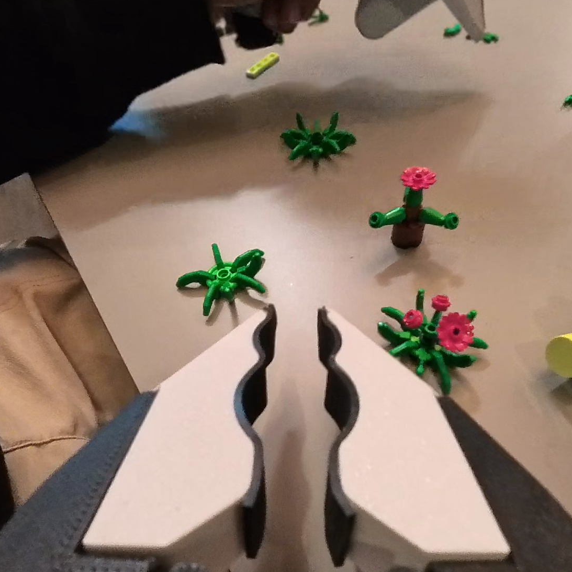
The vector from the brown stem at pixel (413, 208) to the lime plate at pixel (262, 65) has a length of 20 centimeters.
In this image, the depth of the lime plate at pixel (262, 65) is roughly 34 centimeters.
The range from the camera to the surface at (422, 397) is 9 centimeters.
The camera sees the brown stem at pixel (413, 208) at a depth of 20 centimeters.
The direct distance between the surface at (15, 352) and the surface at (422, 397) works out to 24 centimeters.
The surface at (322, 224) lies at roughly 23 centimeters from the camera.
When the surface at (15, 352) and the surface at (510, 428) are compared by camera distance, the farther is the surface at (15, 352).
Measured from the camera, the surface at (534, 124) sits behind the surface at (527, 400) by 11 centimeters.
